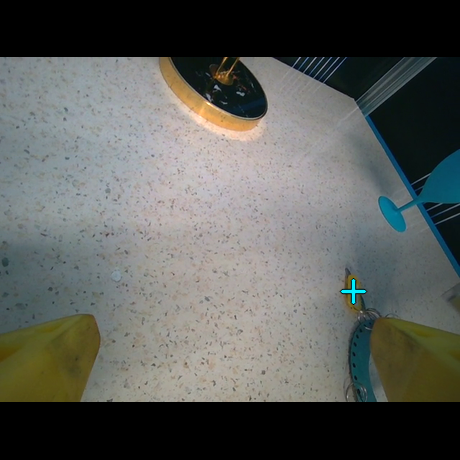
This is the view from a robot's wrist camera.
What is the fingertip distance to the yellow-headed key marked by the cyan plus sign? 288 mm
